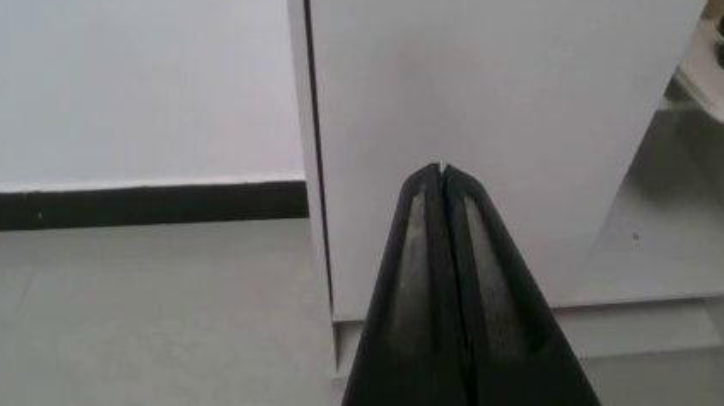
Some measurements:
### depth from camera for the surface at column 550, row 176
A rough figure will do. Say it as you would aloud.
thirty-seven centimetres

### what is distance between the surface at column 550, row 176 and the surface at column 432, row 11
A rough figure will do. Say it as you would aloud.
fifteen centimetres

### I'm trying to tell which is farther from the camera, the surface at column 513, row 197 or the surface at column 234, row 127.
the surface at column 234, row 127

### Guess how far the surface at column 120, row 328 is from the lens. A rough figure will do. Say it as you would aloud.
sixty-two centimetres

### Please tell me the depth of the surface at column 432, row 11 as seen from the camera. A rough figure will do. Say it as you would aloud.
twenty-seven centimetres

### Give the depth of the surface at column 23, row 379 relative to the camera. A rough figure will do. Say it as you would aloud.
fifty-eight centimetres

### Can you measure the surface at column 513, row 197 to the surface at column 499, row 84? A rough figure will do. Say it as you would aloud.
ten centimetres

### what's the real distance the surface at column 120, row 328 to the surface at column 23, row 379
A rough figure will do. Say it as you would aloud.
ten centimetres

